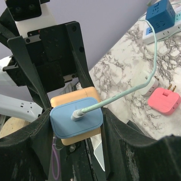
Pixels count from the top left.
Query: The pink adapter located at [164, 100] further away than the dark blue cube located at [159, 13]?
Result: No.
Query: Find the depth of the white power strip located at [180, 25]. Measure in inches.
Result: The white power strip located at [180, 25] sits about 16.6 in away.
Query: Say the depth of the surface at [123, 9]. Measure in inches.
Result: That's 25.7 in.
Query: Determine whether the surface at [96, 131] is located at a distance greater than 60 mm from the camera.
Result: Yes.
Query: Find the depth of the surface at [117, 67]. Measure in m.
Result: The surface at [117, 67] sits about 0.577 m away.
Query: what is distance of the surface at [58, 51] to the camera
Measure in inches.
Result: About 9.1 in from the camera.
